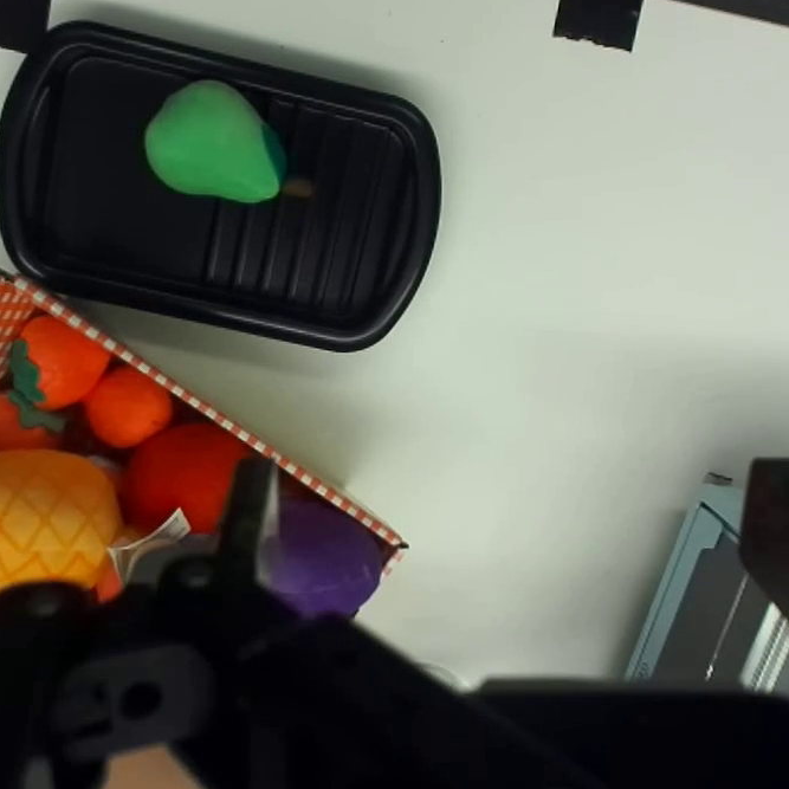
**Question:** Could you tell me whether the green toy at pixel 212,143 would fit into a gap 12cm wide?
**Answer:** yep

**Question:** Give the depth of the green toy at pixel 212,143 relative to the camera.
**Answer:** 47.3cm

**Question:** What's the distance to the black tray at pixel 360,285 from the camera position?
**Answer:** 53.6cm

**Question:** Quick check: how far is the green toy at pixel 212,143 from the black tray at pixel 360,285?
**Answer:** 12.6cm

